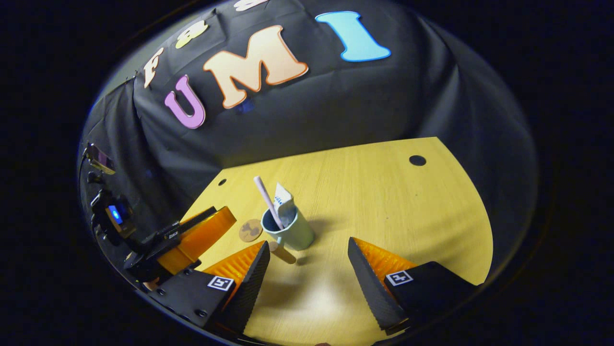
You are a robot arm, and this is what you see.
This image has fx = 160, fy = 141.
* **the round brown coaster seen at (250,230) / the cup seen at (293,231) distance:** 17.8 centimeters.
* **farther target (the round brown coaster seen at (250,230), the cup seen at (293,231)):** The round brown coaster.
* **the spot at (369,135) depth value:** 53.4 centimeters.
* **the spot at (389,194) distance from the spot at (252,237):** 36.2 centimeters.
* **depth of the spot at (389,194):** 34.6 centimeters.
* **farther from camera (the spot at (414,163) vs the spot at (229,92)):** The spot at (229,92).
